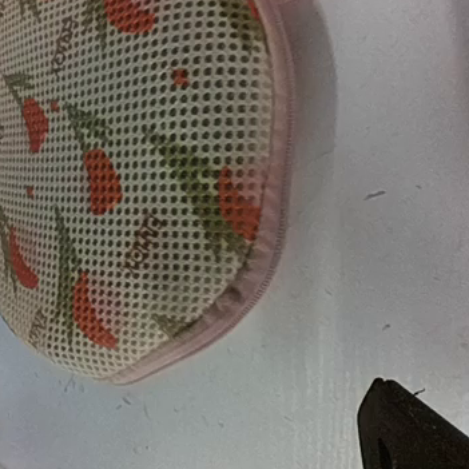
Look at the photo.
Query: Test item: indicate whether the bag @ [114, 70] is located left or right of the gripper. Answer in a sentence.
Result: To grasp the bag @ [114, 70], the jaws have to slide left.
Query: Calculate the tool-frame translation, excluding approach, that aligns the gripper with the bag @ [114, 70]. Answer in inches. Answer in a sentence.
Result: In the tool frame, pointing the fingers straight at the bag @ [114, 70] calls for a shift of 0.8 in to the left and 2.2 in up.
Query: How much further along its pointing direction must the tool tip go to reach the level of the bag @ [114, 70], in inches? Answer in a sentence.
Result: To be level with the bag @ [114, 70], the gripper must still advance 3.4 in.
